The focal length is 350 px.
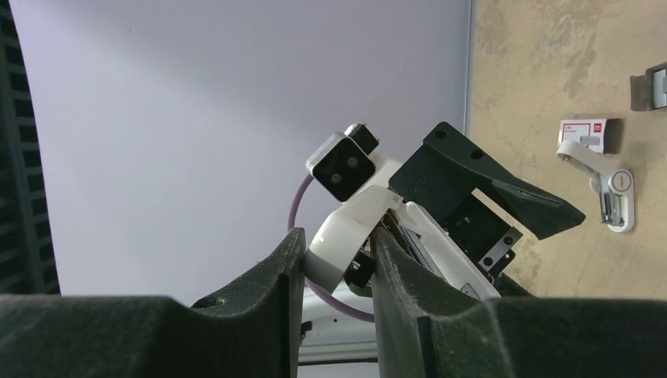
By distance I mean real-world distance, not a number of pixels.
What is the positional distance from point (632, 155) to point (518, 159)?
198 mm

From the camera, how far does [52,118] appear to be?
75.5 centimetres

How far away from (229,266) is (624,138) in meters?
0.76

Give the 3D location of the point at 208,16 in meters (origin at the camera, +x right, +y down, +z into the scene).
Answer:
(-0.257, -0.354, 0.730)

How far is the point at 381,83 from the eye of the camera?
770 mm

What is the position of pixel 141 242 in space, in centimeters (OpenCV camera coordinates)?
(-44.0, 12.3, 80.8)

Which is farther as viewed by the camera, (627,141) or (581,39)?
(581,39)

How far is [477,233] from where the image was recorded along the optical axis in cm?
24.6

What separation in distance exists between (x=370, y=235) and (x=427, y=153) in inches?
5.56

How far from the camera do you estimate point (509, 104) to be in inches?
22.09

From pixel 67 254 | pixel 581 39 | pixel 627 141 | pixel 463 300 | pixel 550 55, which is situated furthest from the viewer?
pixel 67 254

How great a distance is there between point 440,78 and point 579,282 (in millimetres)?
512

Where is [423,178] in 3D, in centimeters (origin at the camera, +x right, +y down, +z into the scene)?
(6.5, -0.7, 25.3)

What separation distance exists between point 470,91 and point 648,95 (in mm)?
409

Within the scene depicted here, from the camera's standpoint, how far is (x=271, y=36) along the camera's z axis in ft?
2.43

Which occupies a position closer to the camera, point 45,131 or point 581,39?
point 581,39

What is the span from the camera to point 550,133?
0.47m

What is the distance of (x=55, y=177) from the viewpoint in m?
0.78

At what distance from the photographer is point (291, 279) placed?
88 millimetres

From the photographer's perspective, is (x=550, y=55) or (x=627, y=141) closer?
(x=627, y=141)

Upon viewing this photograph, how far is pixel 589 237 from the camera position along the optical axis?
0.40m

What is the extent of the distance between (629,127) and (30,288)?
2.44 meters

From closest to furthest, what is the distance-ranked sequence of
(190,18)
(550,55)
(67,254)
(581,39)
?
(581,39)
(550,55)
(190,18)
(67,254)
